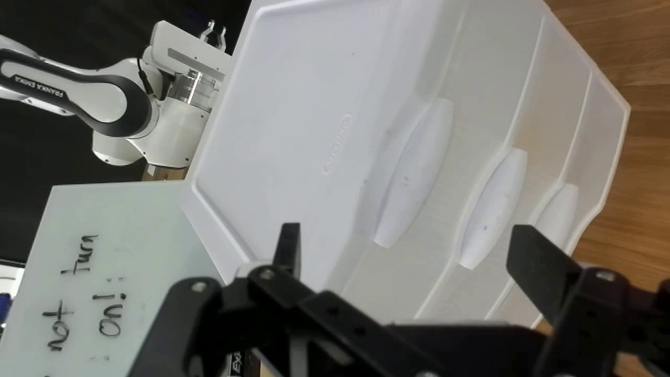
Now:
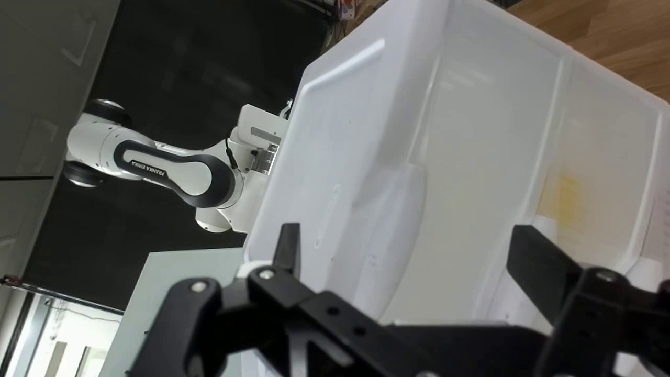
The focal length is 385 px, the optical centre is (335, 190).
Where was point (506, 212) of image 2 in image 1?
[494, 144]
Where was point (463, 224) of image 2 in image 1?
[465, 153]
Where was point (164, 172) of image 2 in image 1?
[63, 92]
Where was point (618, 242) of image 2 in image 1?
[555, 172]
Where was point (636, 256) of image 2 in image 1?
[563, 182]
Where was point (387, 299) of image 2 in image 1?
[417, 212]
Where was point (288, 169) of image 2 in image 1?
[248, 98]
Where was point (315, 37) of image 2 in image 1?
out of view
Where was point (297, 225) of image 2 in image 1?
on the gripper
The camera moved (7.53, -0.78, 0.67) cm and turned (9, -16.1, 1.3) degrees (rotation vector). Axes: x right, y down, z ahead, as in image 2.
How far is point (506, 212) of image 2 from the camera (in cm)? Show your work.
In image 1: (494, 144)
Lens distortion: small
With the camera's turn undone = (494, 144) rotated by (-9, 16.1, -1.3) degrees = (639, 197)
Shift in x = 639 − 506 = 133 px
Pixels from centre = 639 − 335 = 304 px
Depth = (focal length × move right − pixels from centre × move ahead) ÷ shift = (385 × 7.53 − 304 × 0.67) ÷ 133 = (2899.05 − 203.68) ÷ 133 = 2695.37 ÷ 133 = 20.3 cm
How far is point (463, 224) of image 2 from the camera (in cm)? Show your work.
In image 1: (465, 153)
Lens distortion: small
With the camera's turn undone = (465, 153) rotated by (-9, 16.1, -1.3) degrees = (601, 208)
Shift in x = 601 − 463 = 138 px
Pixels from centre = 601 − 335 = 266 px
Depth = (focal length × move right − pixels from centre × move ahead) ÷ shift = (385 × 7.53 − 266 × 0.67) ÷ 138 = (2899.05 − 178.22) ÷ 138 = 2720.83 ÷ 138 = 19.7 cm
